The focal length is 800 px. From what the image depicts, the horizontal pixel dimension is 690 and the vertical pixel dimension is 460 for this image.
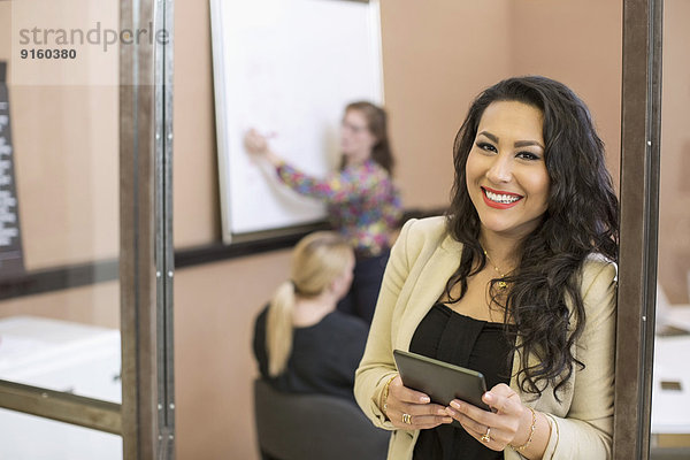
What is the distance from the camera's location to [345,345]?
2617 mm

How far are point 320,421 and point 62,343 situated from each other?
38.4 inches

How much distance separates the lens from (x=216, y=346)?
329 centimetres

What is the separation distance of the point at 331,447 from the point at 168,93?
1374 mm

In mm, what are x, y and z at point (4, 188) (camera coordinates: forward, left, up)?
(1688, 724, 89)

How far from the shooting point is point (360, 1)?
3674mm

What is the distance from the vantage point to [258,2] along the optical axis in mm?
3693

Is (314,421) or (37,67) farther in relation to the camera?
(314,421)

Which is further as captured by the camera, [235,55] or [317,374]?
[235,55]

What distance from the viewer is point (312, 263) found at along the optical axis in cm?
282

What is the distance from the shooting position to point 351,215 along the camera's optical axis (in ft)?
11.5

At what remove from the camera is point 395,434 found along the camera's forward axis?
138cm

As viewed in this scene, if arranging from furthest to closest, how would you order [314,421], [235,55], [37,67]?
1. [235,55]
2. [314,421]
3. [37,67]

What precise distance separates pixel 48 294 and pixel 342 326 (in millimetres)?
1121

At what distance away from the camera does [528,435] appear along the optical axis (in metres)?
1.16

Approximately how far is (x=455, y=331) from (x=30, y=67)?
99 cm

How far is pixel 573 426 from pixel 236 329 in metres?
2.33

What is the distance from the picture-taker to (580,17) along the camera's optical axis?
1.25 meters

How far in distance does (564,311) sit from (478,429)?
21cm

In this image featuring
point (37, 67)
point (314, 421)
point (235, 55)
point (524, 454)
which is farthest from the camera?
point (235, 55)

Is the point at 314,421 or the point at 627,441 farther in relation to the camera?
the point at 314,421

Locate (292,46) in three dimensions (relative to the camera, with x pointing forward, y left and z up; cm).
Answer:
(343, 23, 79)

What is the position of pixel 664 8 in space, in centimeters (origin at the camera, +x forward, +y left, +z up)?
(119, -48, 33)
